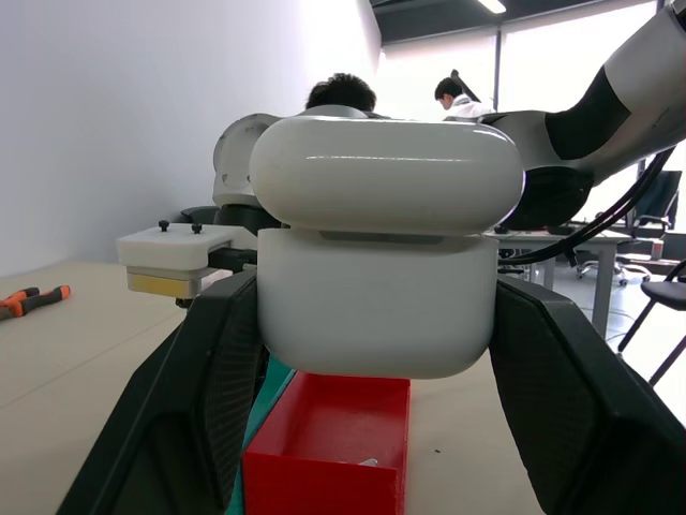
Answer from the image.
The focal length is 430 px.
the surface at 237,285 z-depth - 8.4 centimetres
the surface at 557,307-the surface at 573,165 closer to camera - the surface at 557,307
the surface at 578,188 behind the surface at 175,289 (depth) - 8.2 centimetres
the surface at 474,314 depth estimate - 8.2 centimetres
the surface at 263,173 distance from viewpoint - 7.6 centimetres
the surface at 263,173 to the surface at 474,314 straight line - 4.8 centimetres
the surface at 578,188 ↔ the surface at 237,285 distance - 29.0 centimetres
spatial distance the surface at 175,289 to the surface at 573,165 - 27.1 centimetres
